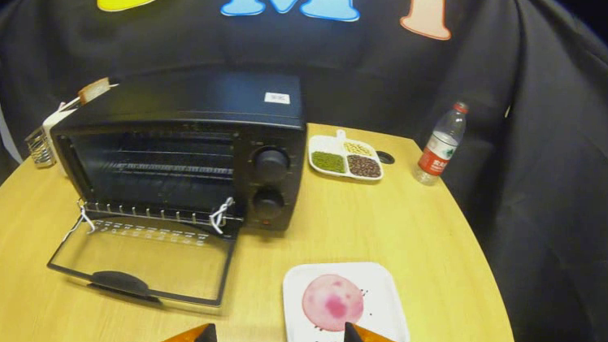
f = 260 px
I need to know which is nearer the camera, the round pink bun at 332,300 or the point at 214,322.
The point at 214,322.
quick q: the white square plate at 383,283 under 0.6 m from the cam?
Yes.
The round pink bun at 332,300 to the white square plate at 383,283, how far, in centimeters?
Approx. 8.5 cm.
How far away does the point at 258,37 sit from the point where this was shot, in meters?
Approx. 0.584 m.
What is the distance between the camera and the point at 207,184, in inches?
Approx. 15.5 in.
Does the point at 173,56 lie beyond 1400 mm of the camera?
No.
